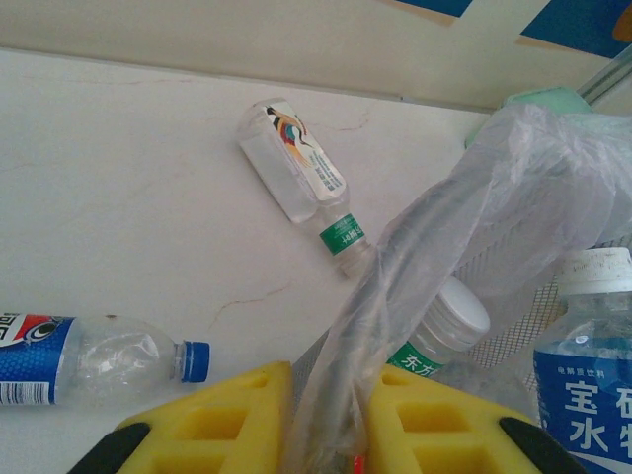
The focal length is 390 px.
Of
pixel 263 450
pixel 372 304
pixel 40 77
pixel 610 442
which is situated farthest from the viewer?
pixel 40 77

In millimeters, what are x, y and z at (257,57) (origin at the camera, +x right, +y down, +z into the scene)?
(-78, -234, 506)

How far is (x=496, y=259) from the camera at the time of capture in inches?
7.40

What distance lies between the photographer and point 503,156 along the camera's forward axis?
0.117m

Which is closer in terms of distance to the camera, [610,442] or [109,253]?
[610,442]

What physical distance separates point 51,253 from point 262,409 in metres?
0.330

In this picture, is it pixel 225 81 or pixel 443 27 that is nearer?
pixel 225 81

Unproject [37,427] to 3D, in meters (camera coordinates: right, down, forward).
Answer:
(-0.194, 0.133, 0.267)

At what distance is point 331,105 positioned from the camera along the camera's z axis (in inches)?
21.26

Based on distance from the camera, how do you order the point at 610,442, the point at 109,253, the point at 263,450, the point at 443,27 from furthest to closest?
the point at 443,27 → the point at 109,253 → the point at 610,442 → the point at 263,450

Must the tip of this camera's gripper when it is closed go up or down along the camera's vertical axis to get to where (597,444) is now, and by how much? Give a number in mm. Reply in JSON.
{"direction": "down", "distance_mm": 54}

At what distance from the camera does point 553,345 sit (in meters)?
0.175

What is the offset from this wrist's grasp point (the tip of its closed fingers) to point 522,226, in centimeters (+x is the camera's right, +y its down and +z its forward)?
(8.8, -3.9, 7.5)

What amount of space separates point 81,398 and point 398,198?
1.297 feet

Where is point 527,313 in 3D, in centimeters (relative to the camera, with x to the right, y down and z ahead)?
(10.9, 4.0, 20.0)

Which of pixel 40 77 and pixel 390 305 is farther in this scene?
pixel 40 77

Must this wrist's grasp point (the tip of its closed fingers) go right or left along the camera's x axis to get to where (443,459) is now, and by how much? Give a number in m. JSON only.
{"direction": "right", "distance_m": 0.018}

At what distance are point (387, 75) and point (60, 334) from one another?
540 millimetres

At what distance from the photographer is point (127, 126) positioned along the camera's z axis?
1.318 feet

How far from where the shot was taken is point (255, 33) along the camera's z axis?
47.3 centimetres

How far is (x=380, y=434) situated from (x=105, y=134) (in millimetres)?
418

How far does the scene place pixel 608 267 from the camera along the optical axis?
17.1cm

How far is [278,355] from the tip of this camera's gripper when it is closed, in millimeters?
274

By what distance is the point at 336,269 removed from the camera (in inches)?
16.59

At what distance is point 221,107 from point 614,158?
0.409 meters

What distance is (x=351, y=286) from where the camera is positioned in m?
0.418

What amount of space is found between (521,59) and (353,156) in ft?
1.213
